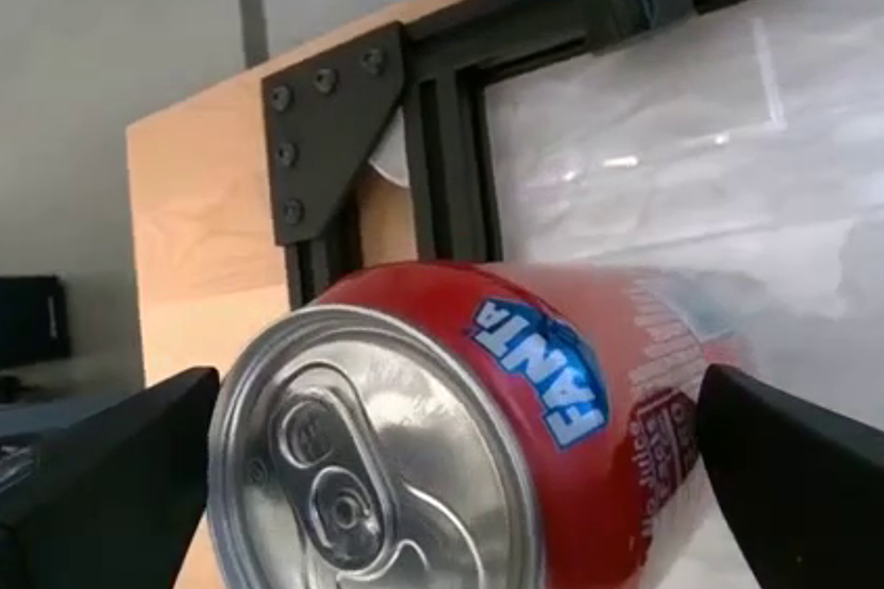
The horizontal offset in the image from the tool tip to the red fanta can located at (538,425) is 0.4 inches to the right.
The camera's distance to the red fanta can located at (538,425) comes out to 3.2 inches.
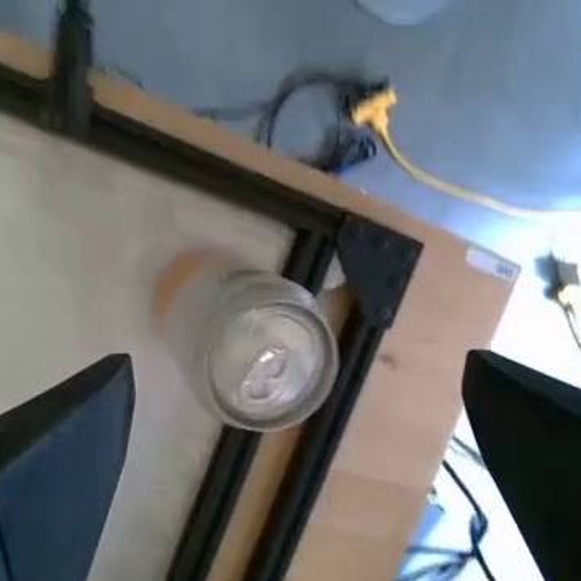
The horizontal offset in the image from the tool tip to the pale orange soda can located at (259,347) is 0.4 inches to the left.
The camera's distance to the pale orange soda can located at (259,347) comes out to 8.0 inches.
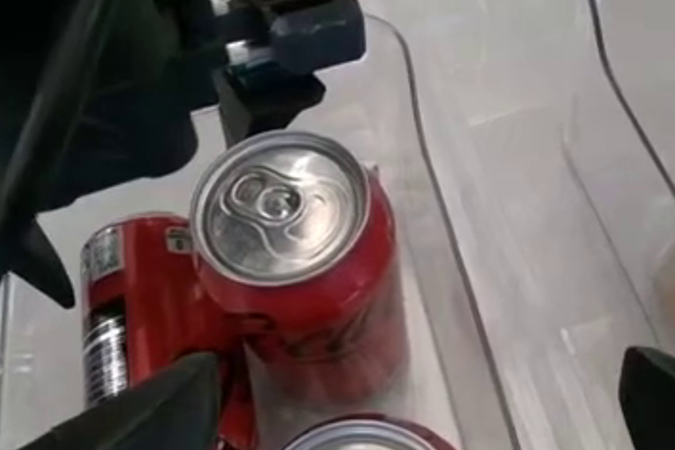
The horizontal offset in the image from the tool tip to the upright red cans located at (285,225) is 1.5 inches to the left.
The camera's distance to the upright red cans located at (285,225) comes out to 7.5 inches.
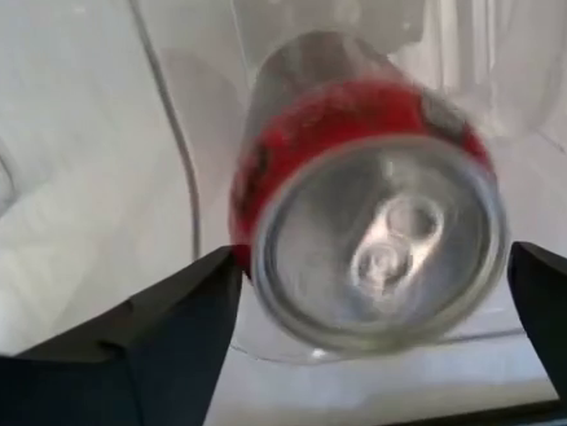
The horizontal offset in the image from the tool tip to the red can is 0.2 inches to the left.
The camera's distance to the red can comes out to 3.9 inches.
